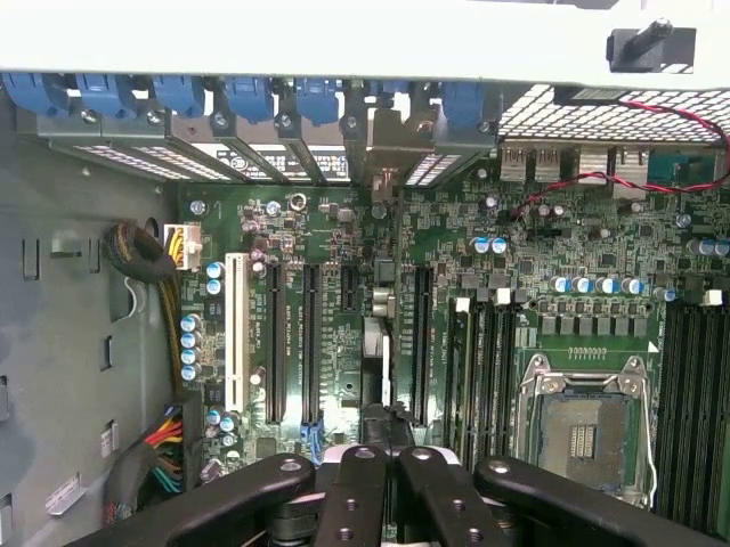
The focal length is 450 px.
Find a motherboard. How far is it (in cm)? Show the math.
Location: (493, 312)
Endpoints: (182, 307), (704, 341)
Size in pixels = √((704 - 182)² + (341 - 307)²) = 523 px
Physical size ≈ 29.5 cm
Distance from the camera = focal length × physical size / size in pixels = 450 × 29.5 / 523 = 25.4 cm
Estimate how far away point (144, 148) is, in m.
0.16
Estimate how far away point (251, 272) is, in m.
0.25
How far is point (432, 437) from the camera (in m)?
0.26
